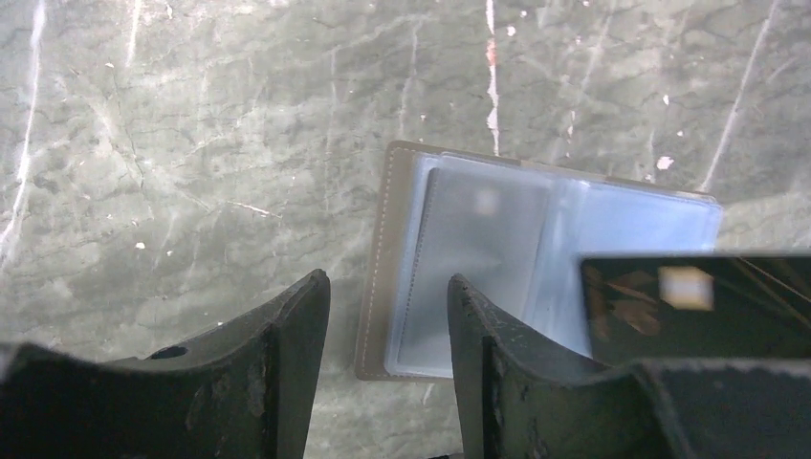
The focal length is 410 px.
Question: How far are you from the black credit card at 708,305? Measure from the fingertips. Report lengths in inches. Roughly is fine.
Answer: The black credit card at 708,305 is 4 inches away.

